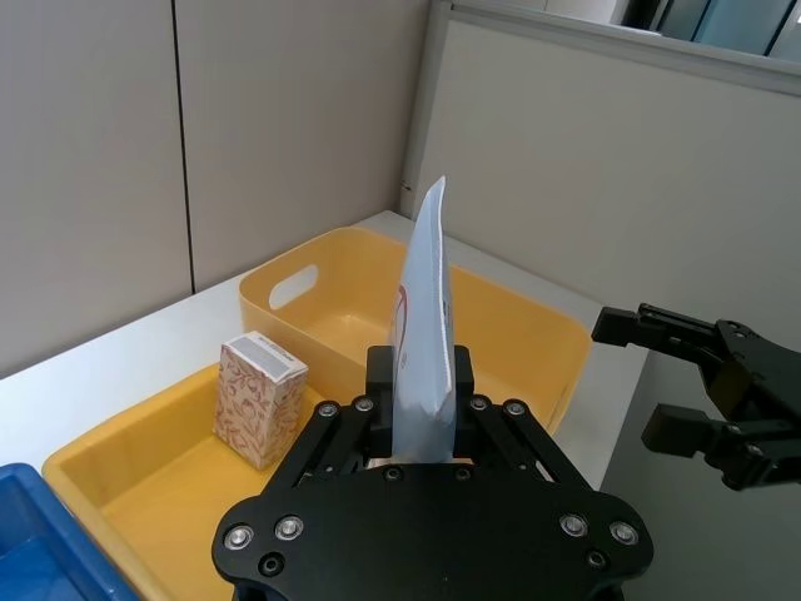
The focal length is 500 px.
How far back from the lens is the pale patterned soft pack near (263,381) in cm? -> The pale patterned soft pack near (263,381) sits about 37.8 centimetres away.
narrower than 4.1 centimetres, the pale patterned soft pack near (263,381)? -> No
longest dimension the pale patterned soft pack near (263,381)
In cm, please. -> Approximately 10.6 centimetres.
